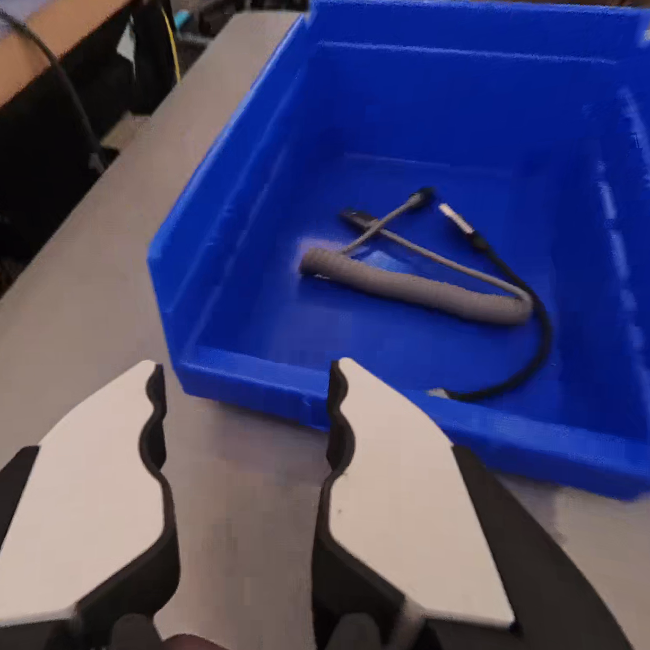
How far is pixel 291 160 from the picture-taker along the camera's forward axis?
330 millimetres

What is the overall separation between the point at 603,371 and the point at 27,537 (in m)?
0.253

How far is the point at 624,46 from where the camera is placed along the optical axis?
1.121 feet

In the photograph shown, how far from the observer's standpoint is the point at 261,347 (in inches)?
10.24

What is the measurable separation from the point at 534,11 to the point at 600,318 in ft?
0.690

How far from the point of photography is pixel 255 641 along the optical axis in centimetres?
15.7

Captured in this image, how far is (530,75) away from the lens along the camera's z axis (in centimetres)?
35.6

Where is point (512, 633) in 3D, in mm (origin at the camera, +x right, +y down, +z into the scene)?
(25, 43, 58)

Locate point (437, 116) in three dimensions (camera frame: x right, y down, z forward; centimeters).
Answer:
(7.7, -15.3, 38.1)

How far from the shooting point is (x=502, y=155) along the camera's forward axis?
0.395 m

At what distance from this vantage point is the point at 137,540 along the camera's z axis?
6.1 cm

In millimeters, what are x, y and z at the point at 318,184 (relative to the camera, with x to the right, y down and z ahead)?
(-13, -109, 377)

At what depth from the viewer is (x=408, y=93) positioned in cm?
37.3

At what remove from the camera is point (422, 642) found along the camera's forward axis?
59 millimetres
